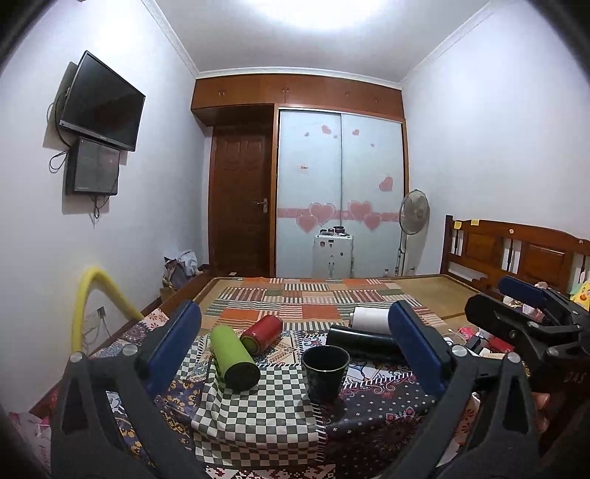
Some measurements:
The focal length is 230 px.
Q1. farther from camera: the spot at (x=419, y=253) than the spot at (x=246, y=309)? True or false?
A1. true

Q2. Work out whether the spot at (x=226, y=153) or the spot at (x=361, y=294) is the more distant one. Tell me briefly.
A2. The spot at (x=226, y=153) is deeper.

Q3. Which is the closer of the two, the spot at (x=260, y=122) or the spot at (x=325, y=138)? Tell me briefly.
A3. The spot at (x=325, y=138) is the nearer one.

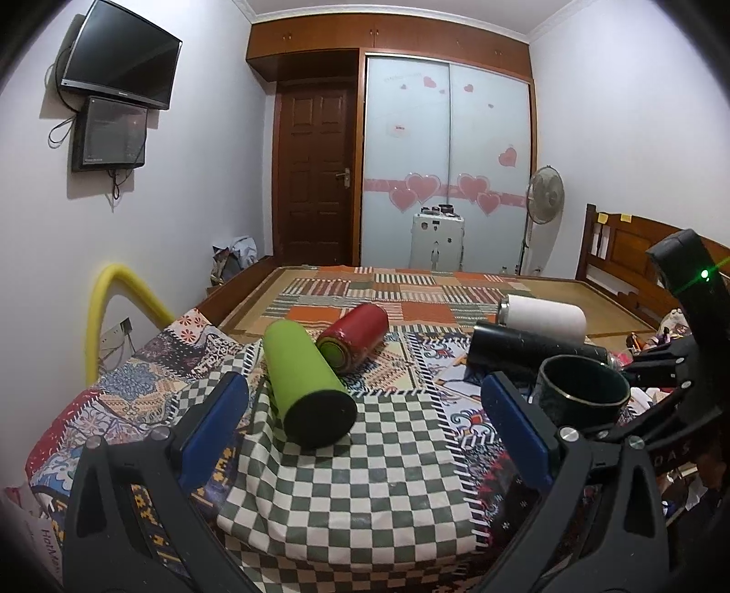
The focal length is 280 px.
Q4. farther from camera: the spot at (x=277, y=270) than the spot at (x=251, y=322)? True or false?
A4. true

Q5. Work out whether the spot at (x=474, y=288) or the spot at (x=307, y=321) is the more distant one. Tell me briefly.
A5. The spot at (x=474, y=288) is deeper.

Q6. Which is the closer of the two, the spot at (x=290, y=148) or the spot at (x=236, y=161)? Tell me briefly.
A6. The spot at (x=236, y=161) is the nearer one.

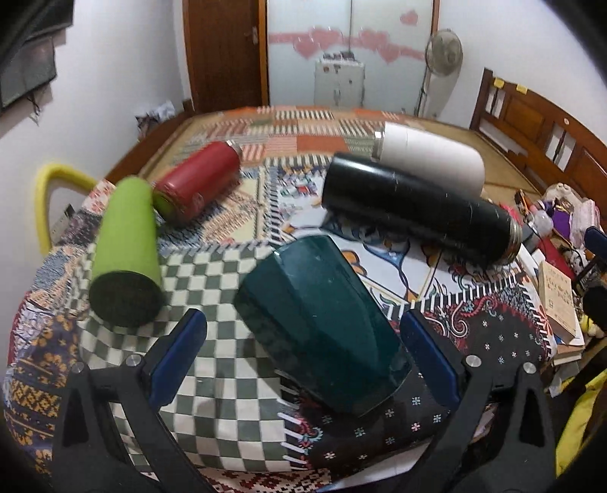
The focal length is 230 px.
Q7. farther from camera: the spot at (x=337, y=346) than the spot at (x=440, y=302)? True or false?
A7. false

Q8. Work out whether the spot at (x=412, y=262) or the spot at (x=320, y=173) is the more distant one. Tell me briefly.
A8. The spot at (x=320, y=173) is deeper.

Q9. Which is the closer of the two, the spot at (x=198, y=378) or the spot at (x=420, y=253)? Tell me briefly.
A9. The spot at (x=198, y=378) is the nearer one.

